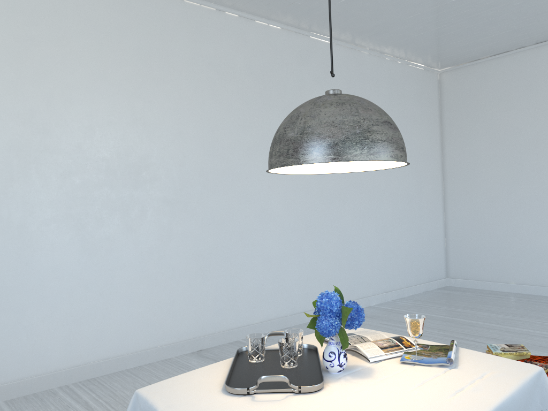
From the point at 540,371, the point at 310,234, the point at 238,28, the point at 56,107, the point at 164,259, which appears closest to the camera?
the point at 540,371

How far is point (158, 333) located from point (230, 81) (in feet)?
9.18

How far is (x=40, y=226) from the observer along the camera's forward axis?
3.98 metres

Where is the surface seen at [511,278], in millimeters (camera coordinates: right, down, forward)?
(3657, 993, 7310)

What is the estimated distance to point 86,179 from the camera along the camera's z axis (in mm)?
4234

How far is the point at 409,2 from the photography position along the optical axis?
5.31m

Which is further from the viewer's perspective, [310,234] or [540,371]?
[310,234]

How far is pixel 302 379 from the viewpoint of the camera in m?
1.96

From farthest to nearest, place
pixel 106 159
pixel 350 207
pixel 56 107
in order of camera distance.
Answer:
pixel 350 207
pixel 106 159
pixel 56 107

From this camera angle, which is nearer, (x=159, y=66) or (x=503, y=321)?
(x=159, y=66)

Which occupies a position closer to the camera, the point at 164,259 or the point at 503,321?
the point at 164,259

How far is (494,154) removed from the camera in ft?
24.4

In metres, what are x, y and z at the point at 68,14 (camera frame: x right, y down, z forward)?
(-1.80, -1.75, 4.16)

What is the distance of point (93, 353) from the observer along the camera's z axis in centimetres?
424

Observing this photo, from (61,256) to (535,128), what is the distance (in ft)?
21.5

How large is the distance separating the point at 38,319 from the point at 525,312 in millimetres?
5504

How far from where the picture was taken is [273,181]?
565 cm

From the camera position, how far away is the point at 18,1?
3904 millimetres

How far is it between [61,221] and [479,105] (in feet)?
21.2

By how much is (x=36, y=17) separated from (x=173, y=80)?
1310 millimetres

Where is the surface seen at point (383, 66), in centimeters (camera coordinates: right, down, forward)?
(165, -222, 710)

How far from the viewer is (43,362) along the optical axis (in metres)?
3.97

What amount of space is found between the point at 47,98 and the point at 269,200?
2582 millimetres
